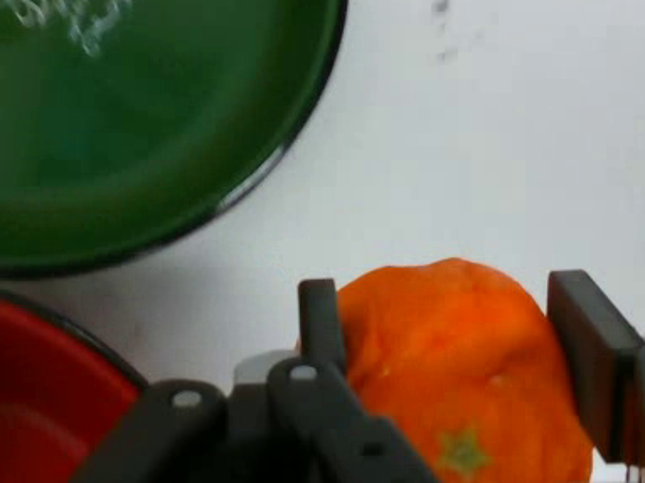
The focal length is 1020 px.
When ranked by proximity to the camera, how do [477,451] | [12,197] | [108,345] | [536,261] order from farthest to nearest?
[536,261] > [12,197] > [108,345] > [477,451]

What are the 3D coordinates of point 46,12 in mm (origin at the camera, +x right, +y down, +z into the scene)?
(-102, -85, 372)

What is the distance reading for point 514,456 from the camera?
167mm

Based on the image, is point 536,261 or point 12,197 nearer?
point 12,197

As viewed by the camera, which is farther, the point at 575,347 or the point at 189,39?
the point at 189,39

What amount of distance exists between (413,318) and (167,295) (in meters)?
0.198

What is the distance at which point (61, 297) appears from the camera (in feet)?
1.186

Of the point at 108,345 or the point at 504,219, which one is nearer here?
the point at 108,345

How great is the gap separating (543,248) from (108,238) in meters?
0.162

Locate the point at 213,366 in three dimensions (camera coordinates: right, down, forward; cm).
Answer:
(-3.9, 4.5, 36.6)

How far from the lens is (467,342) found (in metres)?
0.177

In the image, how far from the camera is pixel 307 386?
0.476 feet

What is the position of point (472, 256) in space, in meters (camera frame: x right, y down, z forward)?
(0.056, 0.006, 0.384)

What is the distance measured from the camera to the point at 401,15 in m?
0.393

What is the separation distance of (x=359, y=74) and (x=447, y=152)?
4.5cm

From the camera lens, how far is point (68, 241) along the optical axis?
13.47 inches

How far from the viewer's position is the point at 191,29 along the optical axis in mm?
377

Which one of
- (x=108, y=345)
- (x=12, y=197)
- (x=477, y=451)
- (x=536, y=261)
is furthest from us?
(x=536, y=261)

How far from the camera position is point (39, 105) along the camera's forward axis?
0.367 meters

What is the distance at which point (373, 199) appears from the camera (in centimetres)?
38.2

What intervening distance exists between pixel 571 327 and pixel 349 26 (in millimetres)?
232

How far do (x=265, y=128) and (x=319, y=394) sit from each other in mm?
223
